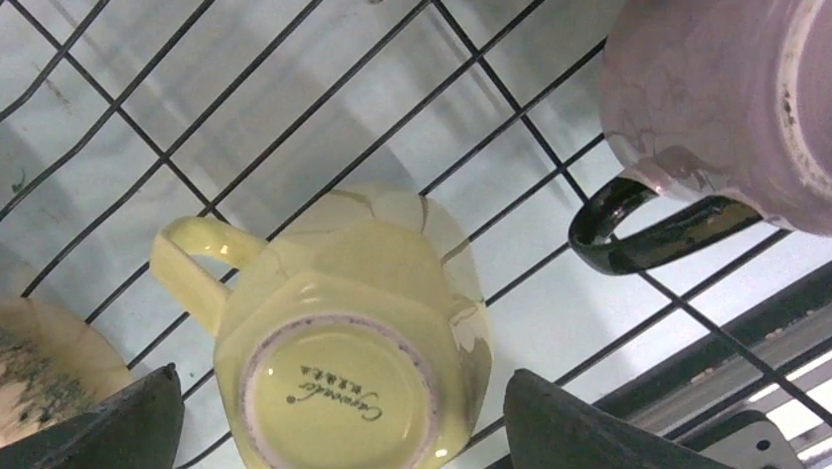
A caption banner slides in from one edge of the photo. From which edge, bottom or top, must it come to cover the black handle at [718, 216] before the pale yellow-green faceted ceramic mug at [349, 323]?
top

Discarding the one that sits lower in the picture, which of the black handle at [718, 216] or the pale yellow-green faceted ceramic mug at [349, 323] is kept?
the black handle

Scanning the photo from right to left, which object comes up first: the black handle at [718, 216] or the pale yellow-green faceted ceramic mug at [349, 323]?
the black handle

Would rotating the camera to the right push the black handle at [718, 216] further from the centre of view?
no

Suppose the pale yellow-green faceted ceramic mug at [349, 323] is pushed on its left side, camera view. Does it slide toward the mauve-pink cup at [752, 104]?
yes

